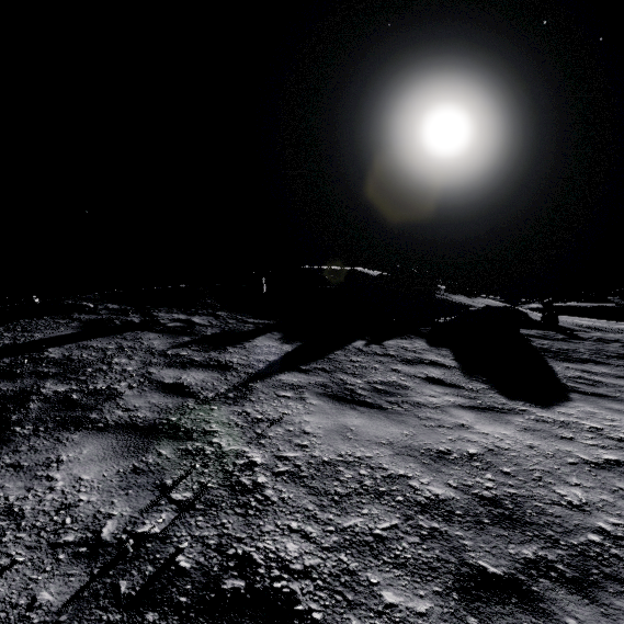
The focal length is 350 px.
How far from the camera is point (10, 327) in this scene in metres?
6.91

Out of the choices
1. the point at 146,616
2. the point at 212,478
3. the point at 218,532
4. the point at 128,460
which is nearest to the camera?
the point at 146,616

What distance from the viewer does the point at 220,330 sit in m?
8.09

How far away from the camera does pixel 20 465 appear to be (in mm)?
2861

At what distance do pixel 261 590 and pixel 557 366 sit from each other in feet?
25.9

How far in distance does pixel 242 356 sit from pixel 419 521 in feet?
14.5

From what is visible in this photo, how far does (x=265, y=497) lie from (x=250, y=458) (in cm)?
56

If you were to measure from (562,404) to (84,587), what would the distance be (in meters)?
5.93

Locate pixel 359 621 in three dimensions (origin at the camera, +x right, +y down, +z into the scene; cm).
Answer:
(23, 154, 175)

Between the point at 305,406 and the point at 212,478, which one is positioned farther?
the point at 305,406

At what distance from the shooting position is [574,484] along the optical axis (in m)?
2.98

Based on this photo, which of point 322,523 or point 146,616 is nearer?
point 146,616

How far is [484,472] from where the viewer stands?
3.11 metres

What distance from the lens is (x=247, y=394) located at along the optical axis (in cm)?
478

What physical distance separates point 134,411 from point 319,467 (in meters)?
2.33

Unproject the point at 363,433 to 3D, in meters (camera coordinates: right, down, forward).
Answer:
(0.54, 1.30, 3.74)

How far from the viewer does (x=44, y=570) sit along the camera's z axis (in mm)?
1927

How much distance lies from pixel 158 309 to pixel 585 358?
10.9 metres

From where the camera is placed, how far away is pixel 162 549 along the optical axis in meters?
2.12

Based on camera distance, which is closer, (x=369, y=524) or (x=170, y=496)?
(x=369, y=524)

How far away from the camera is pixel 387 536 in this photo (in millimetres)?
2314

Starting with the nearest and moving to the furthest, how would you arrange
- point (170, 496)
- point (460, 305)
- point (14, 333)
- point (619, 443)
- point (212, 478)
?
point (170, 496) < point (212, 478) < point (619, 443) < point (14, 333) < point (460, 305)

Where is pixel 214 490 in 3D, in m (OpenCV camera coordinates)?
(-0.76, 1.39, 2.71)
